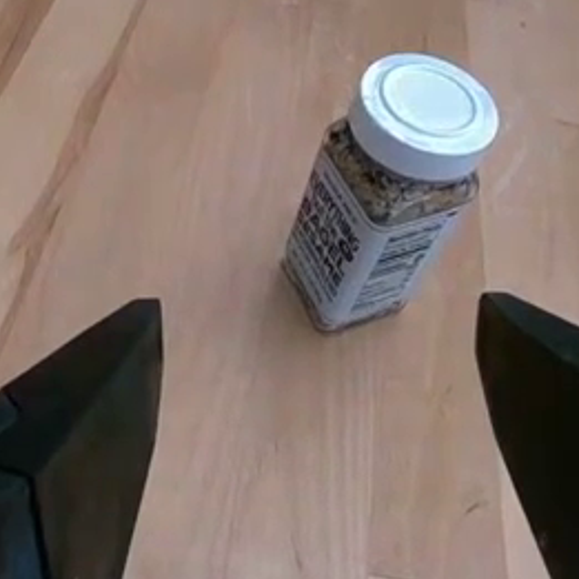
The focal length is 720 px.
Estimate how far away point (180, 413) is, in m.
0.257
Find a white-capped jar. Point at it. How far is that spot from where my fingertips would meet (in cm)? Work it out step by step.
Where the fingertips would meet: at (314, 327), depth ≈ 10.9 cm
White-capped jar: at (393, 183), depth ≈ 22.4 cm
Forward = object depth - fingertip depth = 22.4 - 10.9 = 11.5 cm
Right of the fingertips ≈ 3.6 cm
Down from the fingertips ≈ -2.5 cm
Distance = √(forward² + right² + down²) = √(11.5² + 3.6² + (-2.5)²) = 12.3 cm
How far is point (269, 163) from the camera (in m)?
0.340
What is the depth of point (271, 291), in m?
0.296
